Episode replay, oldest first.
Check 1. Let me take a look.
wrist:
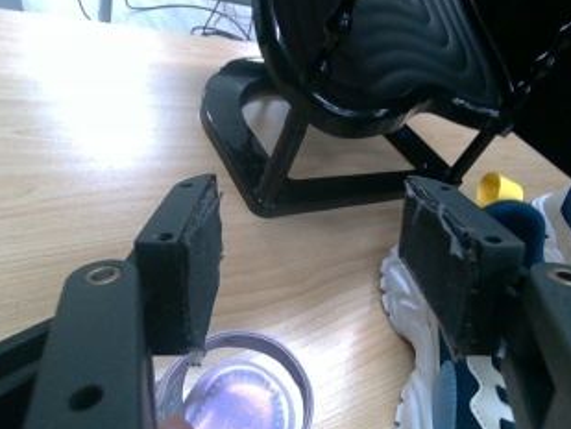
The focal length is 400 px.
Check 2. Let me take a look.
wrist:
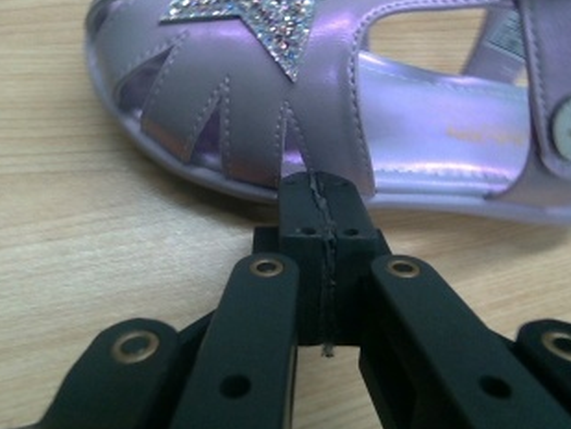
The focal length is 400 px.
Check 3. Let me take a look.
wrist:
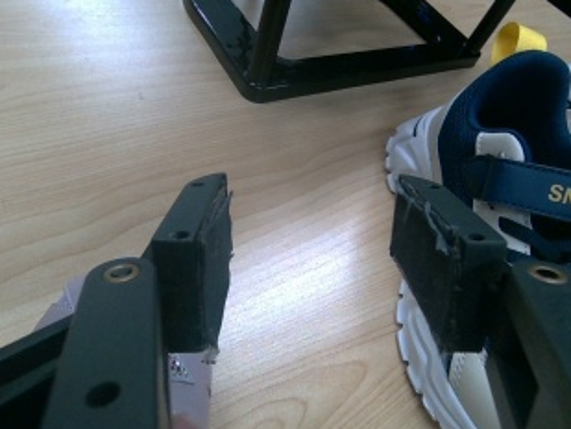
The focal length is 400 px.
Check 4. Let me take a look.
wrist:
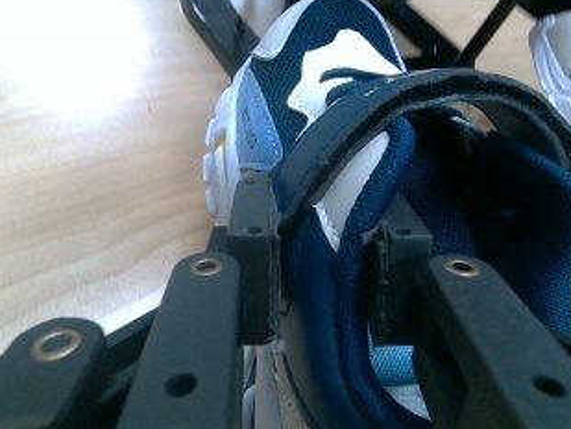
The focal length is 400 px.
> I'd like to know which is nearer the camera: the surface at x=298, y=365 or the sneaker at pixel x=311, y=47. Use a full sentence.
Of the surface at x=298, y=365 and the sneaker at pixel x=311, y=47, the lower depth value goes to the surface at x=298, y=365.
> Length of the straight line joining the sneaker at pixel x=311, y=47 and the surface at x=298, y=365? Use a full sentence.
The distance separating the sneaker at pixel x=311, y=47 and the surface at x=298, y=365 is roughly 11.5 centimeters.
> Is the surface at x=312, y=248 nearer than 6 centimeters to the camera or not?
No
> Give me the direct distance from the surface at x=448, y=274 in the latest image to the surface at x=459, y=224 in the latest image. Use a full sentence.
The surface at x=459, y=224 in the latest image lies at a distance from the surface at x=448, y=274 in the latest image of about 4.8 centimeters.
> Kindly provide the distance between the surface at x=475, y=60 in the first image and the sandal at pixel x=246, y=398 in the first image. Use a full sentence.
Measured in 3D, the distance from the surface at x=475, y=60 in the first image to the sandal at pixel x=246, y=398 in the first image is 36.9 centimeters.
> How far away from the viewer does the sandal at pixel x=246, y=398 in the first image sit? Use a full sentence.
The sandal at pixel x=246, y=398 in the first image appears at a camera distance of 20.2 centimeters.
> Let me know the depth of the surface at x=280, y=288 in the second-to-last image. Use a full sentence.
The distance between the lens and the surface at x=280, y=288 in the second-to-last image is 21.0 centimeters.
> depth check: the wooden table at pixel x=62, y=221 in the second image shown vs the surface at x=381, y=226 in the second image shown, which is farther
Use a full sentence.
Looking at the wooden table at pixel x=62, y=221 in the second image shown and the surface at x=381, y=226 in the second image shown, the one further back is the surface at x=381, y=226 in the second image shown.
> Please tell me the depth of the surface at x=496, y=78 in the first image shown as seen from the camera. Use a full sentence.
From the lens, the surface at x=496, y=78 in the first image shown is about 39.2 centimeters away.
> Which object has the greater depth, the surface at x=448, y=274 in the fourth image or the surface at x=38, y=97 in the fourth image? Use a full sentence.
Between the surface at x=448, y=274 in the fourth image and the surface at x=38, y=97 in the fourth image, the more distant from the lens is the surface at x=38, y=97 in the fourth image.
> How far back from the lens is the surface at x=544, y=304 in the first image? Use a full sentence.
The surface at x=544, y=304 in the first image lies at roughly 6.4 centimeters from the camera.
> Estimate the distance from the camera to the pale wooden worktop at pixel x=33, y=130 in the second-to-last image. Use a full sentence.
Along the camera's viewing axis, the pale wooden worktop at pixel x=33, y=130 in the second-to-last image is 22.7 centimeters out.
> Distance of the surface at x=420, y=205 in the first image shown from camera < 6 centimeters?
No
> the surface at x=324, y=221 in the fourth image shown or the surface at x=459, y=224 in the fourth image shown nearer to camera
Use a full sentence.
Checking the surface at x=324, y=221 in the fourth image shown against the surface at x=459, y=224 in the fourth image shown, the one with less depth is the surface at x=324, y=221 in the fourth image shown.
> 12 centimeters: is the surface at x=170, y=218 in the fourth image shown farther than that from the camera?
Yes
